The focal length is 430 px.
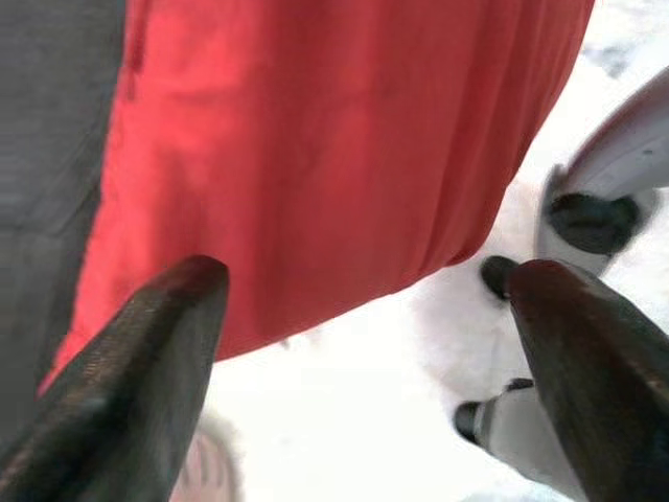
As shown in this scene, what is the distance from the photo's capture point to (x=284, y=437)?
2.224 ft

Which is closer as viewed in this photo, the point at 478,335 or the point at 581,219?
the point at 581,219

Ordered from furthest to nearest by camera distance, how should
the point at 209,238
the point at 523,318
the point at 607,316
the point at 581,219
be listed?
the point at 581,219 → the point at 209,238 → the point at 523,318 → the point at 607,316

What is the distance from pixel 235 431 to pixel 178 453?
69.0 cm

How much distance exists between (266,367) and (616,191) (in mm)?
563

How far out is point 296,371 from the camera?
0.703 m

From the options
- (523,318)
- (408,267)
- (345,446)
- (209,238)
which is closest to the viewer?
(523,318)

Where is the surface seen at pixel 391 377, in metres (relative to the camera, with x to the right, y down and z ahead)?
(0.084, 0.201, 0.670)

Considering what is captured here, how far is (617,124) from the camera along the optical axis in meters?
0.332

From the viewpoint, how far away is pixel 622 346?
65mm

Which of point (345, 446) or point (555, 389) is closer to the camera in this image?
point (555, 389)

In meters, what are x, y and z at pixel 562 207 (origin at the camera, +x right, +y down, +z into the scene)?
(0.208, -0.039, 0.392)

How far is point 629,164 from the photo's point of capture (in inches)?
12.95

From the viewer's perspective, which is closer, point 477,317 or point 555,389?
point 555,389

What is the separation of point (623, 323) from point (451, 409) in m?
0.627

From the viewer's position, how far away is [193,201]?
0.399ft

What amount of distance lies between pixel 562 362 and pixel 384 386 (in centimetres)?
62.4

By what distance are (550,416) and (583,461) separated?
0.038 ft

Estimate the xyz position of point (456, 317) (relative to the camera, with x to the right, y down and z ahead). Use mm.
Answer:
(188, 108, 676)

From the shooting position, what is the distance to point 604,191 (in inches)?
14.33

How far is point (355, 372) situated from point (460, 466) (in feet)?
0.664

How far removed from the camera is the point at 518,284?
3.88 inches

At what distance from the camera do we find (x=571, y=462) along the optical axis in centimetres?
7.5
